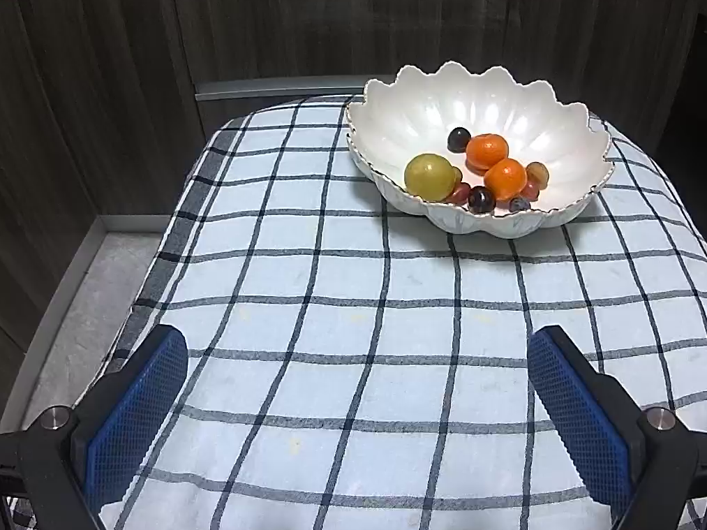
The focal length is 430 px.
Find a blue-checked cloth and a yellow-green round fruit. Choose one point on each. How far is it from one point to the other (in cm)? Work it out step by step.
Blue-checked cloth: at (356, 460), depth ≈ 24.2 cm
Yellow-green round fruit: at (430, 177), depth ≈ 39.1 cm
Gap in the image plane ≈ 20.3 cm
Depth gap = 39.1 − 24.2 = 14.9 cm
Distance = √(gap in the image plane² + depth gap²) = √(20.3² + 14.9²) = 25.2 cm
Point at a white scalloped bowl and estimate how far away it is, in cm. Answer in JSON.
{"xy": [406, 116], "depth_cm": 50.9}
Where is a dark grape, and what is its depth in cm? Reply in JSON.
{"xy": [457, 142], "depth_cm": 47.5}
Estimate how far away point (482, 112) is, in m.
0.520
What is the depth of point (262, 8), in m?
0.677
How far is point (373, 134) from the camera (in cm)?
46.8
